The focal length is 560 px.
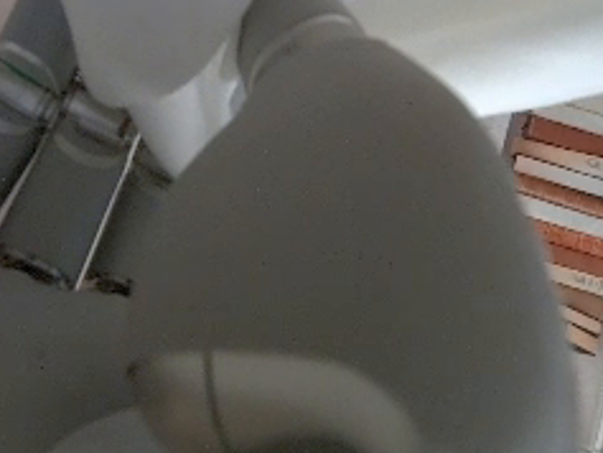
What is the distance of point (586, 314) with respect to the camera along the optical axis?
0.618 meters

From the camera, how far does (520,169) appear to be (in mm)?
585

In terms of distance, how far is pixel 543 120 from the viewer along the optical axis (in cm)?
58.4

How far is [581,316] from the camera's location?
2.023ft
